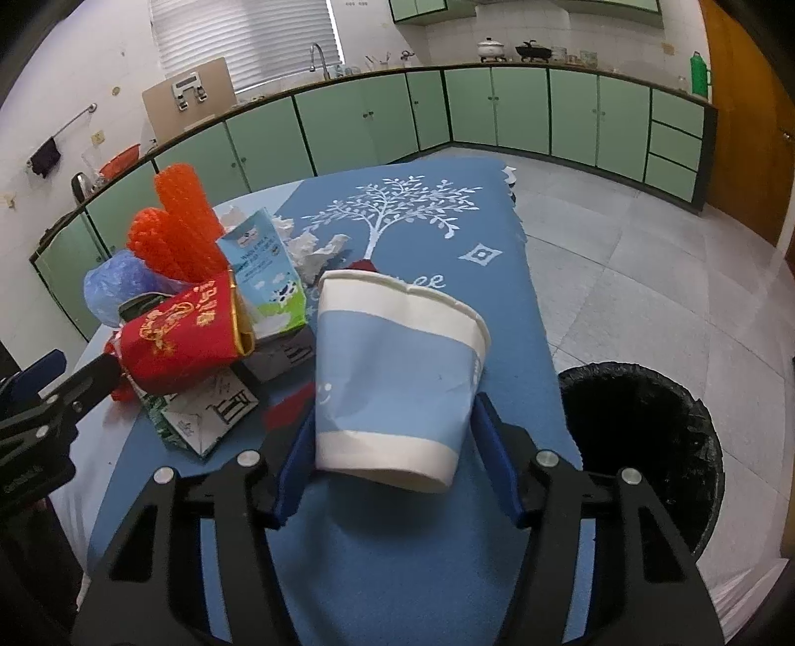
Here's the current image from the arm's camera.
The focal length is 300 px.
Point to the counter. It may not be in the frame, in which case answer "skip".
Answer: (380, 75)
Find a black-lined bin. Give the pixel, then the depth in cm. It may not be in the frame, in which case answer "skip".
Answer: (641, 442), 34.2 centimeters
